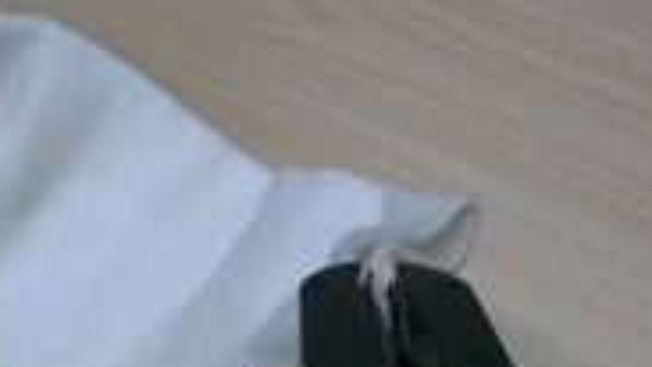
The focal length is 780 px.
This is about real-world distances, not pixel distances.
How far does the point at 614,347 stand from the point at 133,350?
11.9 centimetres

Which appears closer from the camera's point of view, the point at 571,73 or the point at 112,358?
the point at 112,358

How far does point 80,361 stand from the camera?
0.534 ft

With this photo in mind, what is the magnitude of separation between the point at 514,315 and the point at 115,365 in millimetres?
104

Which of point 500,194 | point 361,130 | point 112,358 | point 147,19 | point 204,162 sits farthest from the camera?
point 147,19

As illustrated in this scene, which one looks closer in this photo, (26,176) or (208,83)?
(26,176)

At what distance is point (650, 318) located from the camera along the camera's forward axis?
198 mm

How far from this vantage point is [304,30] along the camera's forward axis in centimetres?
30.1

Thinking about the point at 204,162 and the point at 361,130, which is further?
the point at 361,130

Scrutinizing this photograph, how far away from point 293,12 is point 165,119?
0.13m

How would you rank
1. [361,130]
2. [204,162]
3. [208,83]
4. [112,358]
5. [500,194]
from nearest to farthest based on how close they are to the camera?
[112,358] → [204,162] → [500,194] → [361,130] → [208,83]

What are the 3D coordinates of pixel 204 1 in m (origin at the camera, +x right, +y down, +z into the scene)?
(-0.049, -0.072, 0.323)

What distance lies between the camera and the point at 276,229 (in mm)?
167

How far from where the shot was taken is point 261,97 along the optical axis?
27.8 centimetres

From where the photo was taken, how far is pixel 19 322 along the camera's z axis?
169 millimetres

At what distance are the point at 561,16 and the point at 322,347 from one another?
0.761 feet

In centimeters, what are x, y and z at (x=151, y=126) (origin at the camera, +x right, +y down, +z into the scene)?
(-4.2, -1.3, 18.9)

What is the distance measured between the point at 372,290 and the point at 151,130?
9.9 cm

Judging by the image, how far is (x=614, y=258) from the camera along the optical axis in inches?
8.33

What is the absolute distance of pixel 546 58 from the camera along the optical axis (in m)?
0.27

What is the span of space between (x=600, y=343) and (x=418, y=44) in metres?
0.13

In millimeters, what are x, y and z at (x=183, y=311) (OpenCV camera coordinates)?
(-31, 28, 164)

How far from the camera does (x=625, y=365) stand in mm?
190
